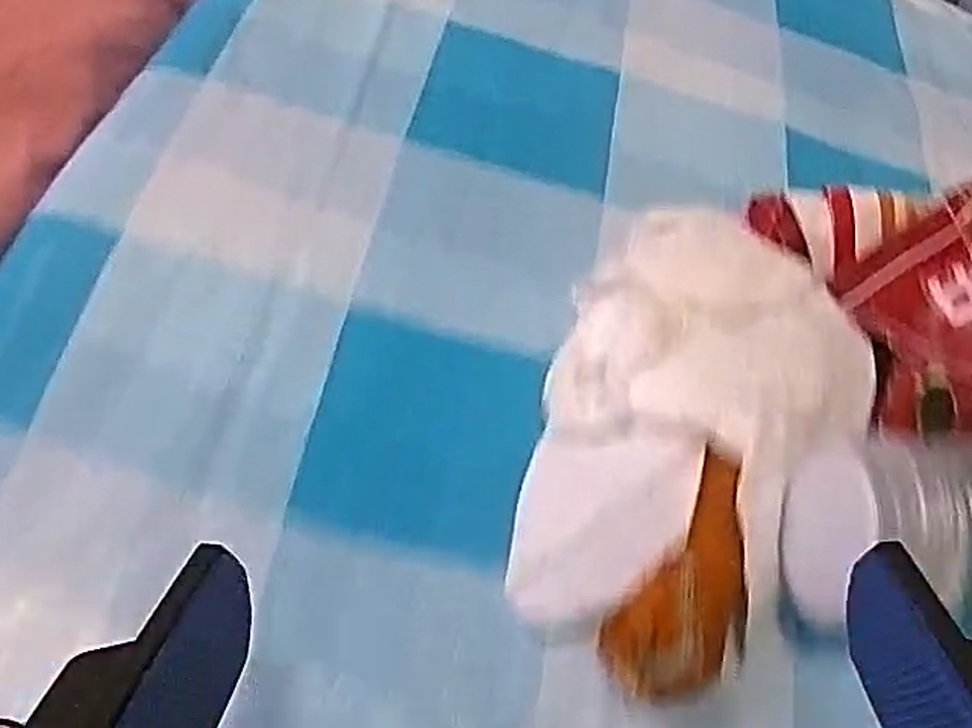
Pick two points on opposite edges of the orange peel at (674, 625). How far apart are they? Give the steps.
True span: about 4.1 cm
Edges: (632, 696), (739, 518)
Apparent span = sqrt((739 - 632)^2 + (696 - 518)^2) = 208 px
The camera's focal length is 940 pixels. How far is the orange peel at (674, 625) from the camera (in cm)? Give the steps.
Distance = focal length * true span / apparent span = 940 * 4.1 / 208 = 18.5 cm
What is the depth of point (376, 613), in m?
0.169
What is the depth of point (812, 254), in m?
0.244
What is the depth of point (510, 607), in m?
0.177
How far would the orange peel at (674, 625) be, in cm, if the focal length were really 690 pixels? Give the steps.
Distance = focal length * true span / apparent span = 690 * 4.1 / 208 = 13.6 cm
